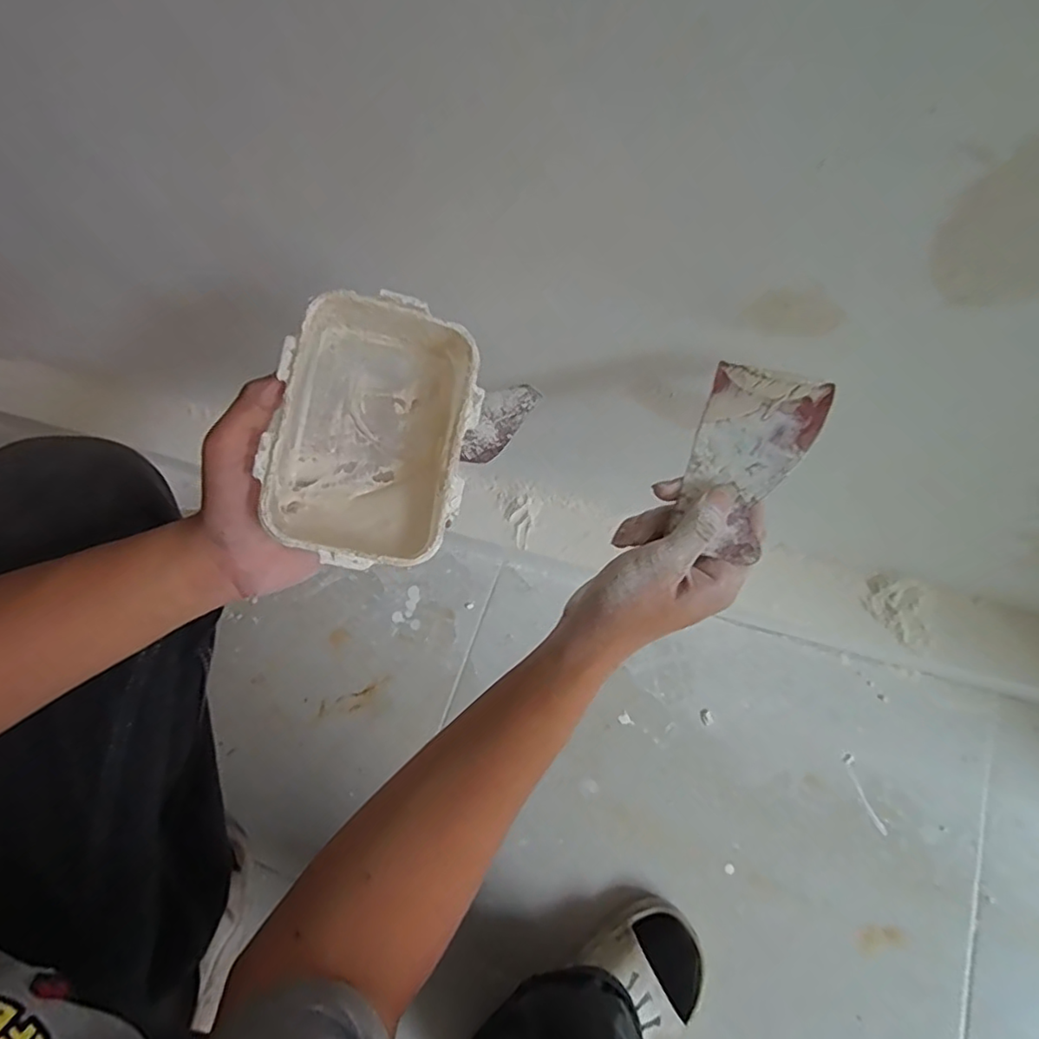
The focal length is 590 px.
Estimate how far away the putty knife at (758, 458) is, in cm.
37.0
